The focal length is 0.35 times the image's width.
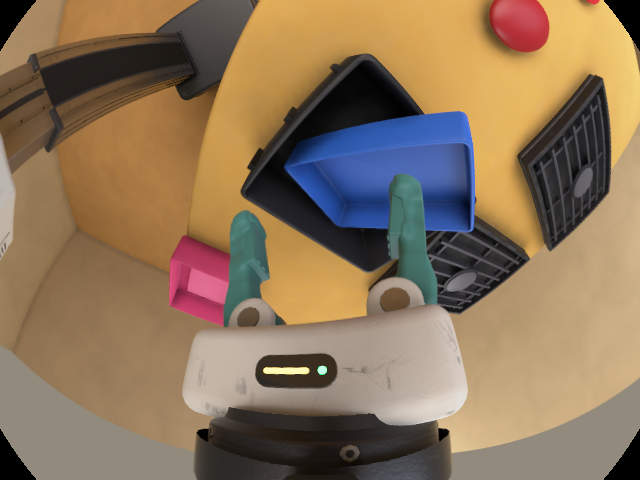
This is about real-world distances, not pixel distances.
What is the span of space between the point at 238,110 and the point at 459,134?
347 mm

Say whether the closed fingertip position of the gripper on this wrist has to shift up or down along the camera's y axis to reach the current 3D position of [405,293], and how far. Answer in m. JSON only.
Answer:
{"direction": "down", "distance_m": 0.035}

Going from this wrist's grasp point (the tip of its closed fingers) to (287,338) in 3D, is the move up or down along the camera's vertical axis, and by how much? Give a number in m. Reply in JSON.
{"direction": "down", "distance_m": 0.042}

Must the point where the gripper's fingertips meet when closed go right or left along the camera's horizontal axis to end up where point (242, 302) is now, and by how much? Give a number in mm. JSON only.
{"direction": "left", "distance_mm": 31}

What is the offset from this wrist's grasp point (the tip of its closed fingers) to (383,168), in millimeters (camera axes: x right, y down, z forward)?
(98, -93, 206)

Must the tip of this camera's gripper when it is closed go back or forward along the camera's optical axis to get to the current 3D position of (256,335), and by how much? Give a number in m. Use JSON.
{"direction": "back", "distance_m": 0.070}

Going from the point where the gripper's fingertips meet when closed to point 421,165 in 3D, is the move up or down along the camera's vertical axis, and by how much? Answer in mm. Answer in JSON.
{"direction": "up", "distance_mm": 90}

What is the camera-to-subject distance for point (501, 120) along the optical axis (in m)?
0.310

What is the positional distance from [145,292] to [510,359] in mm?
3246

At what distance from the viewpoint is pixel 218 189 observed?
1.481 ft

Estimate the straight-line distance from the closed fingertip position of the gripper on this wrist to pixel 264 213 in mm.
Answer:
404

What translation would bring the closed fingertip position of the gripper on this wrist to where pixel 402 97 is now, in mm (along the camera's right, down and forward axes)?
(98, -154, 98)

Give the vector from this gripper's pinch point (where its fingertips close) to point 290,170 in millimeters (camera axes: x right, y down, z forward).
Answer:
(-47, -89, 210)

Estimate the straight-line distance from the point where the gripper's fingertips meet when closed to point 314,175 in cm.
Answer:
27.3

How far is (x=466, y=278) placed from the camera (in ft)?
1.965

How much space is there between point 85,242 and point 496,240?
10.950 feet

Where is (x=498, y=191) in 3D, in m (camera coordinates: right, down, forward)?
(0.457, -0.124, 0.436)

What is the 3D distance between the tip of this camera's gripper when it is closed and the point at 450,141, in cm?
16.2

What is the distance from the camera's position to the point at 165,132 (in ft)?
3.343

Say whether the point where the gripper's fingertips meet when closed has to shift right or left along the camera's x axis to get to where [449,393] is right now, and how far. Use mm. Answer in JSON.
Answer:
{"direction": "right", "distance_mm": 23}
